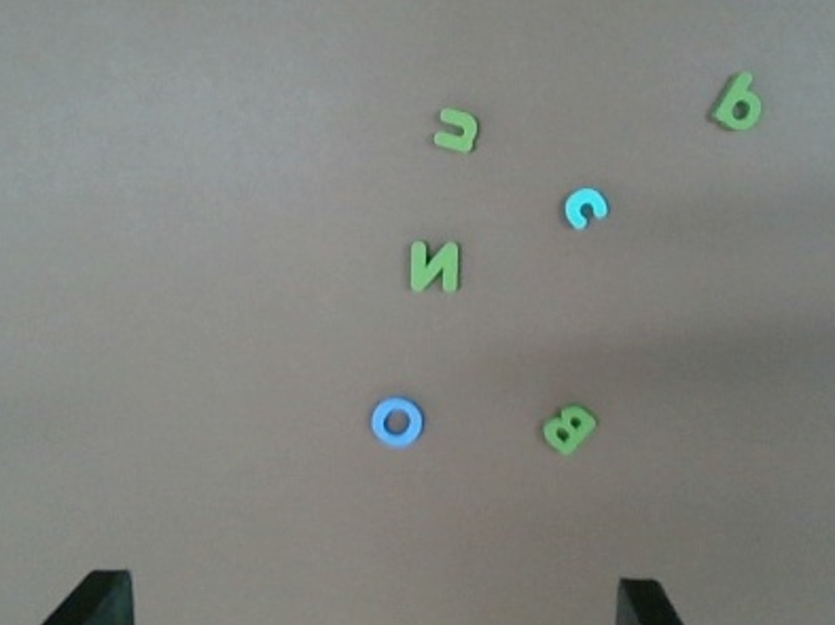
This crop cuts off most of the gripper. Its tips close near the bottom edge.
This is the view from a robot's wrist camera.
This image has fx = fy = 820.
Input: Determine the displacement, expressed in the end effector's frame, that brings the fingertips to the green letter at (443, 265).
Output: right by 2.0 cm, up by 5.7 cm, forward by 37.0 cm
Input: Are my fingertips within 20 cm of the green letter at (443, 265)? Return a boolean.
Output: false
